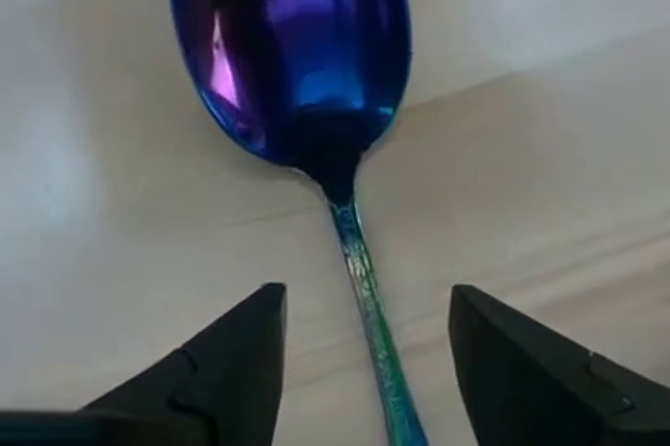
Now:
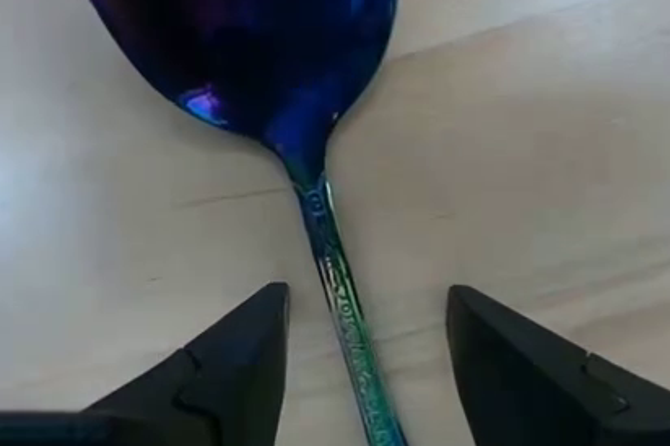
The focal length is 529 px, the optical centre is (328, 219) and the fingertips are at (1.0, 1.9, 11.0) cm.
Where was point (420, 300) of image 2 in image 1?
[430, 289]
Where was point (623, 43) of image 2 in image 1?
[583, 89]
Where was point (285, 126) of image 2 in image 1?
[321, 156]
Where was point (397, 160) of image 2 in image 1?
[413, 181]
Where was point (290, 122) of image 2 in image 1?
[325, 153]
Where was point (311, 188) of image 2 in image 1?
[343, 206]
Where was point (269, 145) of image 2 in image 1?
[307, 172]
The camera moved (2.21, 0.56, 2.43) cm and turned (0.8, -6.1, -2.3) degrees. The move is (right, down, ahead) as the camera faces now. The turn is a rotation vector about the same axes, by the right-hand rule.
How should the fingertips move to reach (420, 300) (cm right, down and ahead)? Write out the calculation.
Match in image 1: (430, 289)
Lens distortion: small
With the camera's turn undone = (430, 289) rotated by (-0.8, 6.1, 2.3) degrees = (487, 304)
Parallax in x = 487 − 420 = 67 px
Pixels from centre = 487 − 328 = 159 px
Depth = (focal length × move right − pixels from centre × move ahead) ÷ parallax = (529 × 2.21 − 159 × 2.43) ÷ 67 = (1169.09 − 386.37) ÷ 67 = 782.72 ÷ 67 = 11.7 cm
Right of the camera = (x − centre x) × depth ÷ focal length = (420 − 328) × 11.7 ÷ 529 = 2.0 cm
Down from the camera = (y − centre y) × depth ÷ focal length = (300 − 219) × 11.7 ÷ 529 = 1.8 cm
From the fingertips = (right, down, depth) − fingertips = (2.0, 1.8, 11.7) − (1.0, 1.9, 11.0) = (1.0, -0.1, 0.7) cm
Is that point where the fingertips would close? maybe
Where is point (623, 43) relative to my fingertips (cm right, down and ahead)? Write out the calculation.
Match in image 1: (583, 89)
Lens distortion: small
With the camera's turn undone = (583, 89) rotated by (-0.8, 6.1, 2.3) degrees = (661, 101)
Parallax in y = 101 − 43 = 58 px
Pixels from centre = 101 − 219 = -118 px
Depth = (focal length × move down − pixels from centre × move ahead) ÷ parallax = (529 × 0.56 − (-118) × 2.43) ÷ 58 = (296.24 − (-286.74)) ÷ 58 = 582.98 ÷ 58 = 10.1 cm
Right of the camera = (x − centre x) × depth ÷ focal length = (623 − 328) × 10.1 ÷ 529 = 5.6 cm
Down from the camera = (y − centre y) × depth ÷ focal length = (43 − 219) × 10.1 ÷ 529 = -3.4 cm
From the fingertips = (right, down, depth) − fingertips = (5.6, -3.4, 10.1) − (1.0, 1.9, 11.0) = (4.6, -5.3, -0.9) cm
Is that point where the fingertips would close? no
